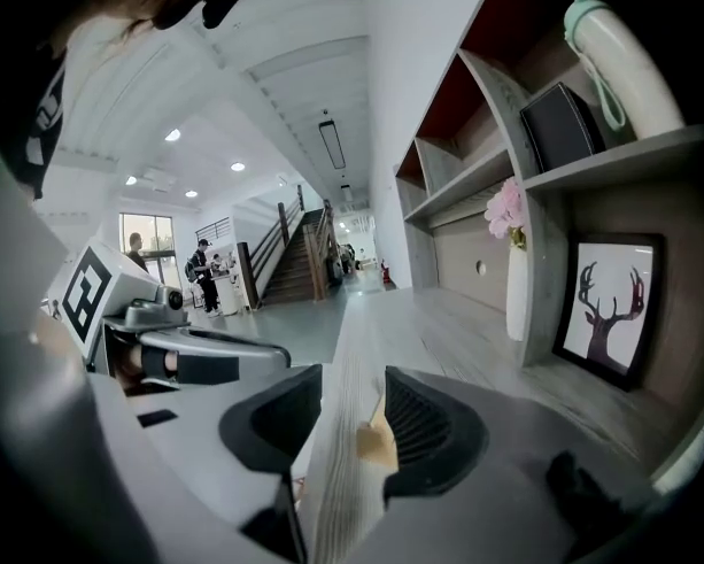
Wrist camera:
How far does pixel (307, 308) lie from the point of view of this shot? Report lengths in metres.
2.538 m.

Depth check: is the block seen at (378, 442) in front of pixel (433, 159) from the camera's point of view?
Yes.

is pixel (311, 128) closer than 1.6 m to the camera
No.

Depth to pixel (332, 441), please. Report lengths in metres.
0.164 m.

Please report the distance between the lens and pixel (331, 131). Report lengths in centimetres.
174.6 cm.

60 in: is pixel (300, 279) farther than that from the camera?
Yes.

